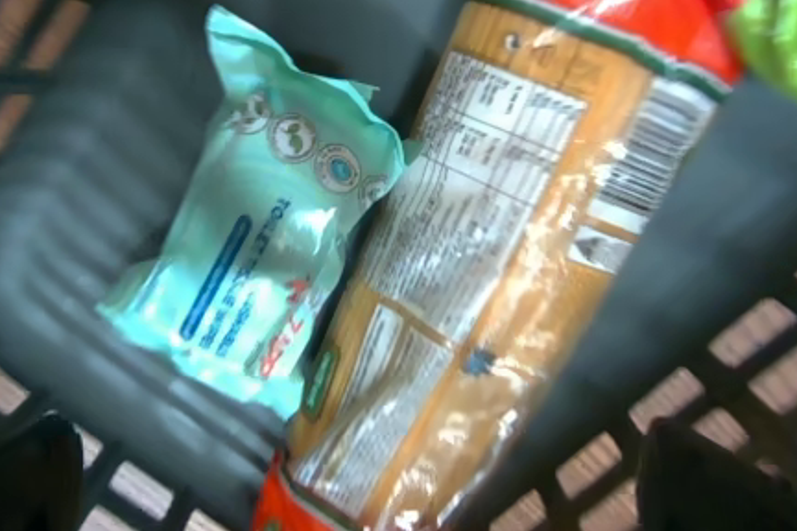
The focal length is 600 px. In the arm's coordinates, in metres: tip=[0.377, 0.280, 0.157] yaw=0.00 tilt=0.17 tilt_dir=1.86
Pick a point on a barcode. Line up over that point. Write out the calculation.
Barcode: at (657, 133)
Where the gripper would land: (363, 238)
Error right in the image ≈ 0.085 m
Error up in the image ≈ 0.039 m
Image right, in the arm's axes = (cos(yaw), sin(yaw)) = (cos(0.00), sin(0.00)) = (1.000, 0.000)
Image up, in the arm's axes = (-sin(yaw), cos(yaw)) = (0.000, 1.000)
Move = error right · image right + error up · image up = 0.085 · (1.000, 0.000) + 0.039 · (0.000, 1.000) = (0.085, 0.039) m
Target = tip + move = (0.377, 0.280) + (0.085, 0.039) = (0.462, 0.319) m
Distance to move = √(0.085² + 0.039²) = 0.094 m
Lined up before moving (within 0.02 m)? 0.094 ≥ 0.02, so no
